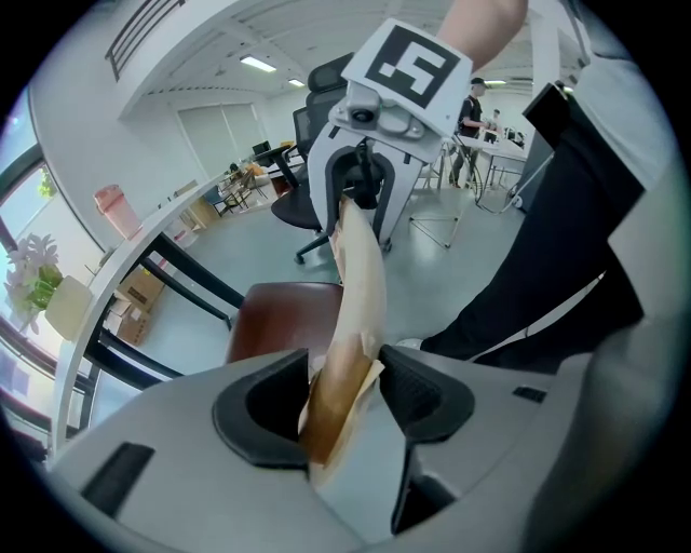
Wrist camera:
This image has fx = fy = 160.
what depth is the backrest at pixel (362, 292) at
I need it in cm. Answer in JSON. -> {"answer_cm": 10}
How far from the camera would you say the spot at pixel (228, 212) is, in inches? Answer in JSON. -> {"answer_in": 114}
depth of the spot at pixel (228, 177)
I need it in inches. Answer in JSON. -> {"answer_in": 120}
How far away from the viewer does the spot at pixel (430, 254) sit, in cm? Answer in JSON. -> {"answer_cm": 102}
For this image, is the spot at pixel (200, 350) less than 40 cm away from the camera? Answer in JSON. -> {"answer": false}
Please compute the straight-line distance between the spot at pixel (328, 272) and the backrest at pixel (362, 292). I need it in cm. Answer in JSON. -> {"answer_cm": 99}
